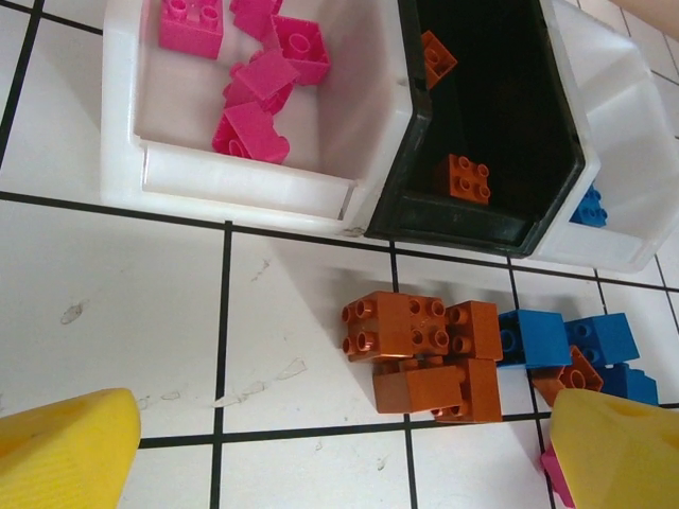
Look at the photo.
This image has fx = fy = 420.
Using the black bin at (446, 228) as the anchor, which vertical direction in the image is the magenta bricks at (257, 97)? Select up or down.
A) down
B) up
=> B
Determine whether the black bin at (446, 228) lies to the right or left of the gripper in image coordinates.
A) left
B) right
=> B
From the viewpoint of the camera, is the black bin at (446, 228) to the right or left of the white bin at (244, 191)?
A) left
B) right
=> B
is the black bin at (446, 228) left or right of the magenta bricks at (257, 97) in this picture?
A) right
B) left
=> A
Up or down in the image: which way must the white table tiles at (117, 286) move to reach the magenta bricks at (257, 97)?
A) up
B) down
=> A
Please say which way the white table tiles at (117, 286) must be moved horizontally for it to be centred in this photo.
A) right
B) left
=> A
